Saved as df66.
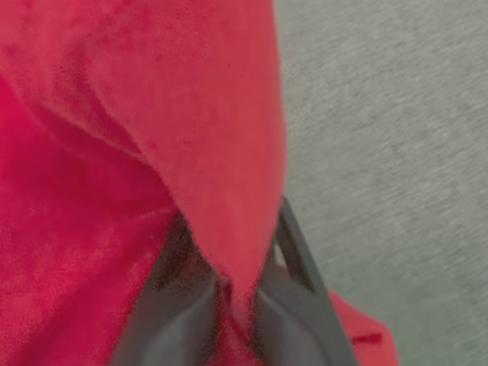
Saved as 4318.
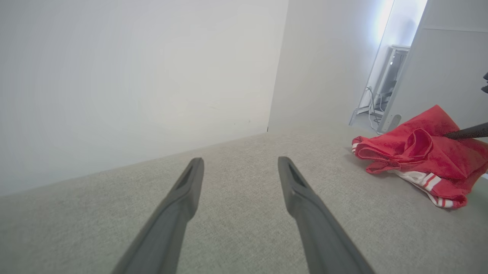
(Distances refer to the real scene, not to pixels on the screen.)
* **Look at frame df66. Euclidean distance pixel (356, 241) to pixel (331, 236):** 8 mm
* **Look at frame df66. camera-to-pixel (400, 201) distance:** 179 mm
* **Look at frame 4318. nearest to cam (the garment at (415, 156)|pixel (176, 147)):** the garment at (415, 156)
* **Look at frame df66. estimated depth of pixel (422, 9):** 193 mm
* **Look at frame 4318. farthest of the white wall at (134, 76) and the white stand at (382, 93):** the white stand
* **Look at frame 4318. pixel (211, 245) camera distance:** 167 mm
